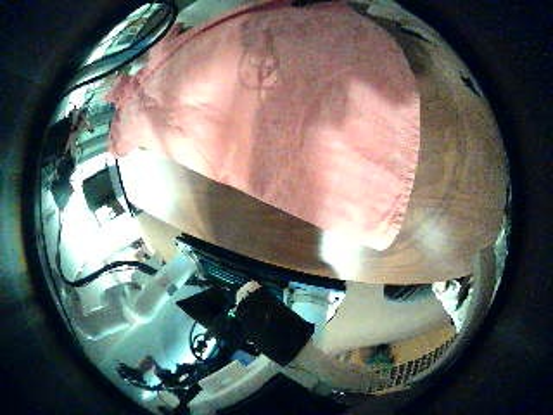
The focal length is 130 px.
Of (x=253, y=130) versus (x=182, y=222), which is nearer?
(x=253, y=130)

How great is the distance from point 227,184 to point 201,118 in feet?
0.281

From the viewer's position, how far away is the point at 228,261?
0.339 m

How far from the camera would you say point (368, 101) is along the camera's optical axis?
68 mm

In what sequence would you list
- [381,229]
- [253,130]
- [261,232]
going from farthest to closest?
[261,232]
[253,130]
[381,229]

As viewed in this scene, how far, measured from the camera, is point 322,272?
15.4 cm

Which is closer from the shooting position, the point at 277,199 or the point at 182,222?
the point at 277,199

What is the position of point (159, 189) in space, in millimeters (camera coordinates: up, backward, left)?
(34, -238, 254)

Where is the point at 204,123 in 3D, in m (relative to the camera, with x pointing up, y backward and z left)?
(0.093, -0.125, 0.077)

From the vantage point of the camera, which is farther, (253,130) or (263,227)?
(263,227)

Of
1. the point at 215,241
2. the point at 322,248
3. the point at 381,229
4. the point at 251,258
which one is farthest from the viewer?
the point at 251,258

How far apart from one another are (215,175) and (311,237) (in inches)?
5.40

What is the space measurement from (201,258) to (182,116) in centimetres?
43.2

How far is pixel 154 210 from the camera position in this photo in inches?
11.93

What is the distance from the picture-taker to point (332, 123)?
88 millimetres

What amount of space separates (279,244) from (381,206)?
12.1cm

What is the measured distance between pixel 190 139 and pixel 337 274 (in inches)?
10.18

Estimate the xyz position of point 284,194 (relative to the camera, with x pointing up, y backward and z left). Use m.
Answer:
(0.009, -0.128, -0.013)

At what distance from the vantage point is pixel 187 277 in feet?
1.256

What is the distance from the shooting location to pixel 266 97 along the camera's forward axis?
95 millimetres

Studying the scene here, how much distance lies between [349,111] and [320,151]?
4.2cm

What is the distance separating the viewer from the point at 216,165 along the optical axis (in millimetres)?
146

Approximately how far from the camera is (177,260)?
1.261 feet
